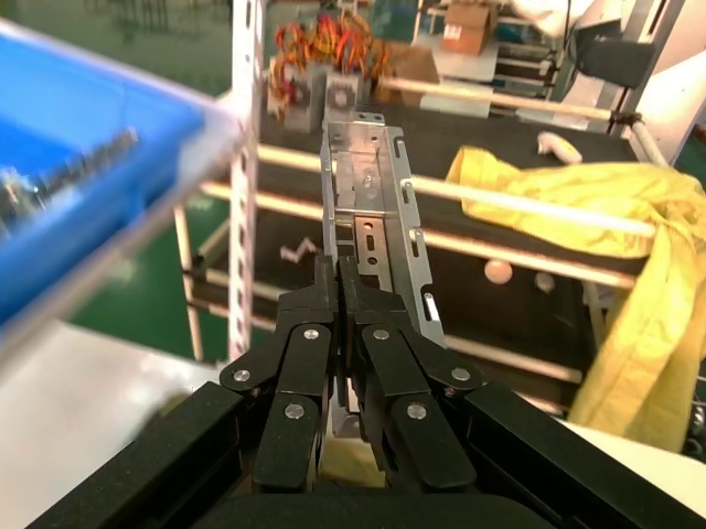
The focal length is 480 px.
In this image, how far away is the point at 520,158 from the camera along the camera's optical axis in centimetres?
128.1

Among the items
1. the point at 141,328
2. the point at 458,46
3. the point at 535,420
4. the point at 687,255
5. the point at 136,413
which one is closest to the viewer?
the point at 535,420

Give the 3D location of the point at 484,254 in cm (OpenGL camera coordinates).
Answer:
(27.0, 2.1, -102.3)

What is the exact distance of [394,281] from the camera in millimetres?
176

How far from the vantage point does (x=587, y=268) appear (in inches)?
38.80

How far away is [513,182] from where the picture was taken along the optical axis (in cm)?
107.6

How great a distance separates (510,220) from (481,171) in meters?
0.167

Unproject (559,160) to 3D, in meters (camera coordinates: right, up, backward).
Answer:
(0.534, 0.271, -1.302)

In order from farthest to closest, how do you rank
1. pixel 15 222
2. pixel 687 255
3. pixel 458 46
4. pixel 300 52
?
pixel 458 46 > pixel 300 52 > pixel 687 255 > pixel 15 222

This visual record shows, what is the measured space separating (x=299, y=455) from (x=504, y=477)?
0.042 metres

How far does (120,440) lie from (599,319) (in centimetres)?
125.3

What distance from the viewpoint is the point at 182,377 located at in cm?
69.7

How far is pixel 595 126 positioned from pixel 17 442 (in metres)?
1.698

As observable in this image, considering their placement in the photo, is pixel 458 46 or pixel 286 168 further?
pixel 458 46

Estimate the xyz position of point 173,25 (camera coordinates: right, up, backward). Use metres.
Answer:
(-1.569, 2.091, -4.074)

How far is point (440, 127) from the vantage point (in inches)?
56.96

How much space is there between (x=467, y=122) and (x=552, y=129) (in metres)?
0.253

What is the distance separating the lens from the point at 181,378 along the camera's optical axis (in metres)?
0.694

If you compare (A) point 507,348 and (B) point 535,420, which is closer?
(B) point 535,420

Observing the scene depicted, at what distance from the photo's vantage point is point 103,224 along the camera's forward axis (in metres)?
0.261

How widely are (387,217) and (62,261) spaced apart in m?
0.169

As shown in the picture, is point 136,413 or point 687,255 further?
point 687,255

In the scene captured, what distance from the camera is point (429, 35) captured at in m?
3.440
